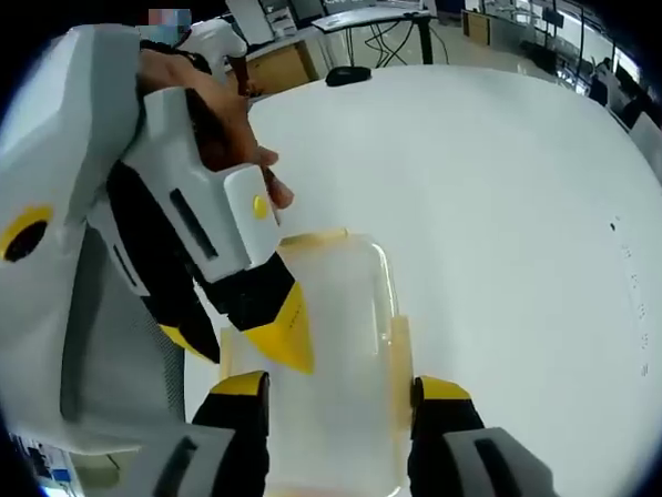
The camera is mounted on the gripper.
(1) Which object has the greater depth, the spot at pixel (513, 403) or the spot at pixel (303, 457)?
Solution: The spot at pixel (303, 457) is deeper.
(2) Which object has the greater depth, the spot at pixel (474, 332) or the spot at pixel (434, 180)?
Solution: The spot at pixel (434, 180) is deeper.
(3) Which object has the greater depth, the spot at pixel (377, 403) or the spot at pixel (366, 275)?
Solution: The spot at pixel (366, 275) is deeper.
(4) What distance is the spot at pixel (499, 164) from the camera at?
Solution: Estimated at 22.8 centimeters.
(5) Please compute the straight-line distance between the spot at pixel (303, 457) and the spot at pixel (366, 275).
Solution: That's roughly 18.4 centimeters.
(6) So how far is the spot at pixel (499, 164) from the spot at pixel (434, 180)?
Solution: Best guess: 10.2 centimeters.
